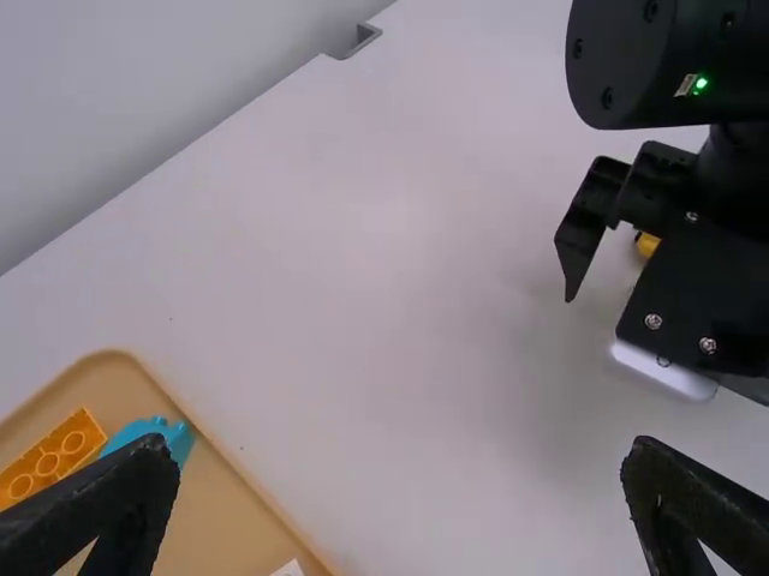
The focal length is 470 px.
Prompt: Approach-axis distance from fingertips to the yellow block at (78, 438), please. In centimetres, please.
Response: That'd be 14.1 cm.

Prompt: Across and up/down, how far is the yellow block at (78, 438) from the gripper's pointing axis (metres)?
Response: Move the gripper 0.189 m left and 0.128 m down.

